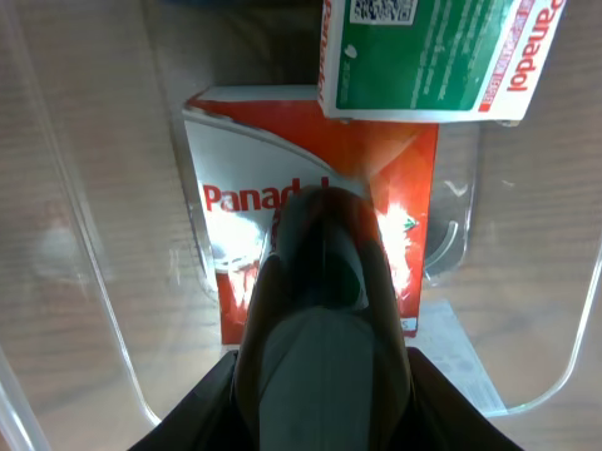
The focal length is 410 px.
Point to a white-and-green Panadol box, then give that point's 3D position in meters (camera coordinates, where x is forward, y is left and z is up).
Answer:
[435,57], at (0.094, -0.032, 0.040)

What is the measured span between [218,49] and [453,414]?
0.128 m

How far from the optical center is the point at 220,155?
0.113 m

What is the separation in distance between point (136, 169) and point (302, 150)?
0.246 ft

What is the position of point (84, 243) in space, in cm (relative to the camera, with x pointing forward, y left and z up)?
(16.7, 8.7, -0.7)

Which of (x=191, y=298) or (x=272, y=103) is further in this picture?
(x=191, y=298)

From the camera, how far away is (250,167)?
0.378 feet

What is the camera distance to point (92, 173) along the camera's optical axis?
0.156 meters

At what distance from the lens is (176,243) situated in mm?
168

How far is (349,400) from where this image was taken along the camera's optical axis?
65 mm

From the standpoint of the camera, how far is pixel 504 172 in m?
0.159

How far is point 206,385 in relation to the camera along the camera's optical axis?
0.075 meters

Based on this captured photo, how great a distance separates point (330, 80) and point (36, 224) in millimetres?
134

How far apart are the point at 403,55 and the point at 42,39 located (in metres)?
0.120

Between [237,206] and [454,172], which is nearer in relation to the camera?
[237,206]

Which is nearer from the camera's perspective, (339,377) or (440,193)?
(339,377)

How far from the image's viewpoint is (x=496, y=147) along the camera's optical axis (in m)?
0.155

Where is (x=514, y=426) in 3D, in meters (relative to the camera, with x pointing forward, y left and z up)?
(0.219, -0.118, -0.111)
